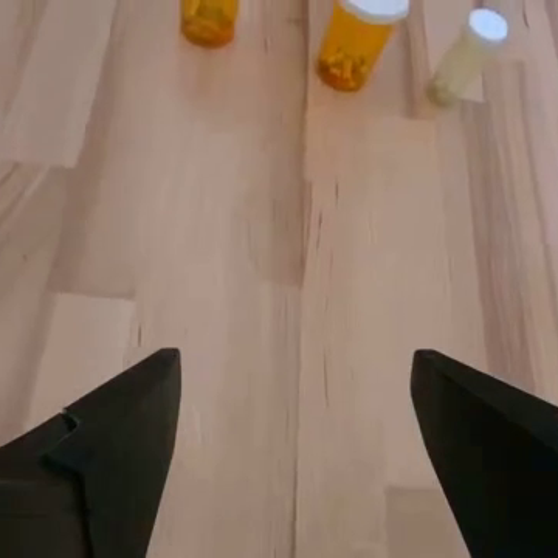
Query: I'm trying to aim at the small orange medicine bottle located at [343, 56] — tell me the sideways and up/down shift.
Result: Right: 47 mm, then up: 81 mm.
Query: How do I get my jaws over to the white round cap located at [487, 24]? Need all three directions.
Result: Right: 133 mm, then up: 98 mm, then forward: 252 mm.
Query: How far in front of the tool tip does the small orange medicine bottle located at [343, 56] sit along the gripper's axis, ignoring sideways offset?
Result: ~269 mm.
